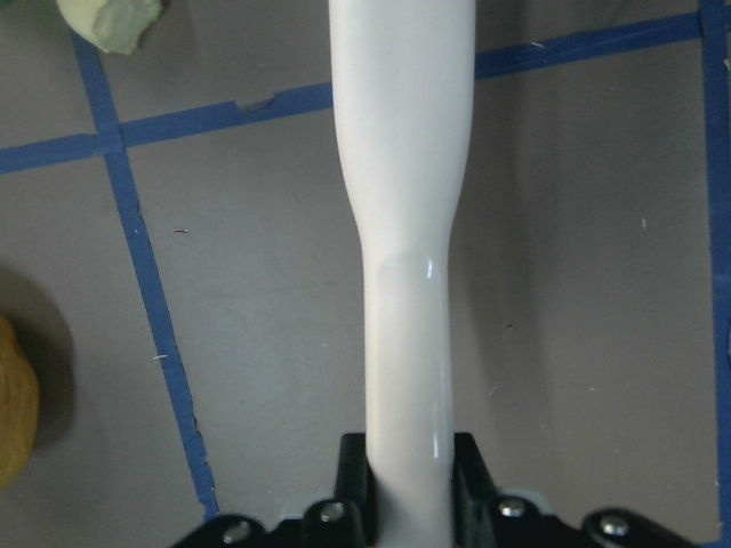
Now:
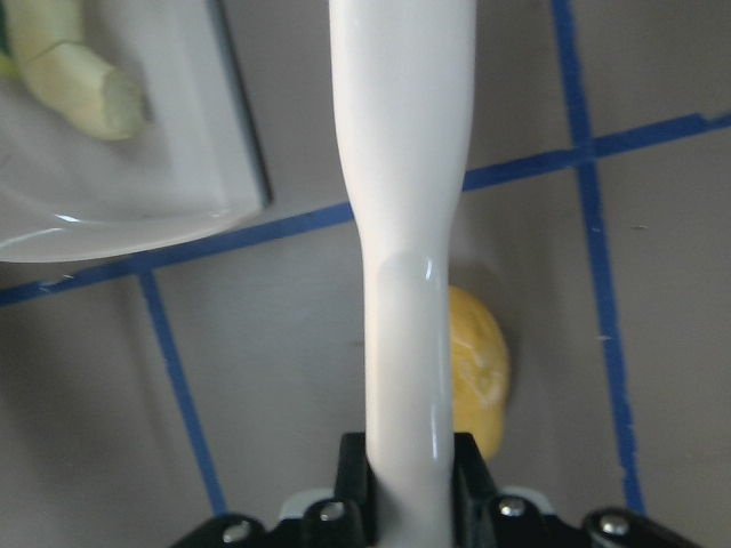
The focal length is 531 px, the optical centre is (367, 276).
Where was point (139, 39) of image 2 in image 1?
out of view
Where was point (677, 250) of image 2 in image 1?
[227, 258]
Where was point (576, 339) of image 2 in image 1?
[128, 355]
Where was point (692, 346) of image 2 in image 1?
[255, 368]
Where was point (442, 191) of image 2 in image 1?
moved
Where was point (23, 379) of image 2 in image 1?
out of view
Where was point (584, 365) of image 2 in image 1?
[141, 385]
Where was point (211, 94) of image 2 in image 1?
out of view
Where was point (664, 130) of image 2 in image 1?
[197, 118]
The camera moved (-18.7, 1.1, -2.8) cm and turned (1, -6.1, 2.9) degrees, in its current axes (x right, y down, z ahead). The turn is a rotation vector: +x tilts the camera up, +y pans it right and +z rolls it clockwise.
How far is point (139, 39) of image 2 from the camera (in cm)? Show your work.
Same point in image 1: out of view, so can't triangulate
Estimated depth ~ 26.6 cm
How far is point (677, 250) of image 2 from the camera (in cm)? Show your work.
Same point in image 1: (227, 258)
Lens distortion: small
Without the rotation = (227, 258) rotated by (-1, 6.1, -2.9) degrees = (286, 273)
Parallax in x = 286 - 677 = -391 px
Pixels from centre = 286 - 367 = -81 px
Depth = (focal length * move right - pixels from centre * move ahead) / parallax = (531 * (-18.7) - (-81) * (-2.8)) / (-391) = (-9929.7 - 226.8) / (-391) = -10156.5 / (-391) = 26.0 cm
